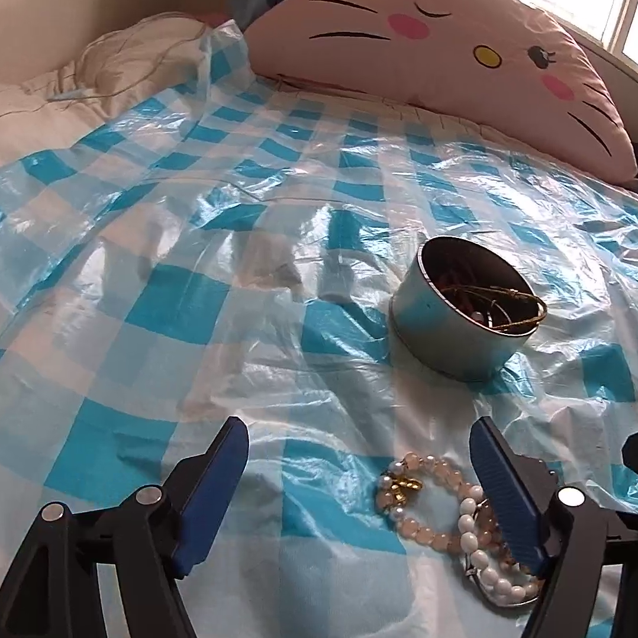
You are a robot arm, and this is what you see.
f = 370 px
The round metal tin @ (448, 332) measures 8.7 cm across.
Of the blue-and-white checked plastic sheet @ (122, 310) and the pink cat-face pillow @ (448, 42), the lower depth value goes to the blue-and-white checked plastic sheet.
